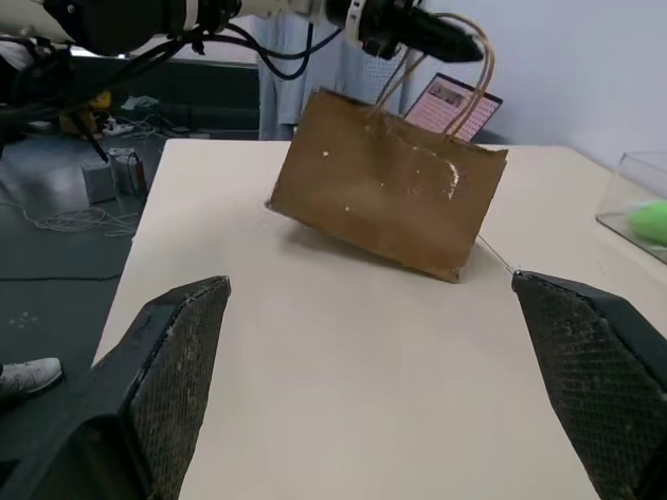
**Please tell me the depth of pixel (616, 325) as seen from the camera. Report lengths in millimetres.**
approx. 70 mm

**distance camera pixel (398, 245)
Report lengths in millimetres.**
approx. 404 mm

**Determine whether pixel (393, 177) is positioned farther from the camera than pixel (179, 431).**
yep

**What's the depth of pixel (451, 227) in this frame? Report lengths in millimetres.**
approx. 396 mm

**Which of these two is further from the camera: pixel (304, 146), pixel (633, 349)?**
pixel (304, 146)

